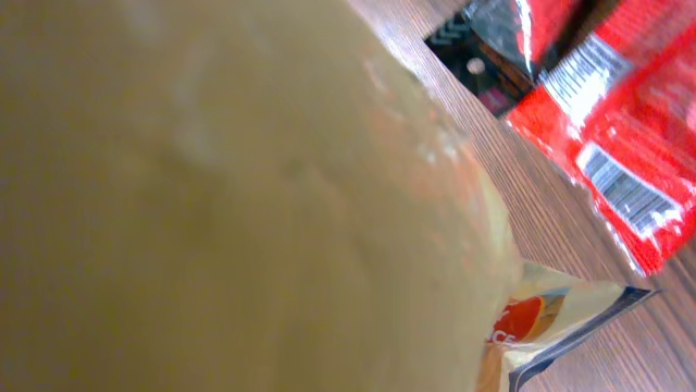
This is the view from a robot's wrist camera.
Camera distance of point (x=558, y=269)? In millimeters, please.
208 mm from the camera.
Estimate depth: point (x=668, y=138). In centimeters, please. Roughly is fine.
14 cm from the camera.
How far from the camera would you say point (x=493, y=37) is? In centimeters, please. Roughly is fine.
Its depth is about 22 cm.
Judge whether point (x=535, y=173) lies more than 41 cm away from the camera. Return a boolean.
false
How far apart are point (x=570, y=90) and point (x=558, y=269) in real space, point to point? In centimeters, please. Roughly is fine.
~10 cm
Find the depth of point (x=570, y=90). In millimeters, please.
I'd estimate 177 mm.
